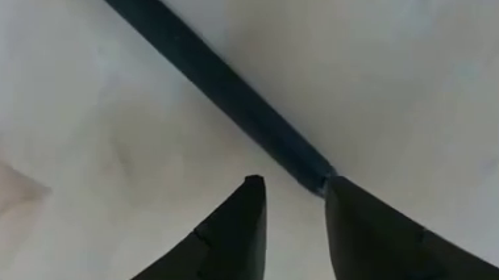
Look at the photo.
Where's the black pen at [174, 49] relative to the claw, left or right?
Confirmed: left.
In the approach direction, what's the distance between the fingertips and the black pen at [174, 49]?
Around 16 millimetres forward.
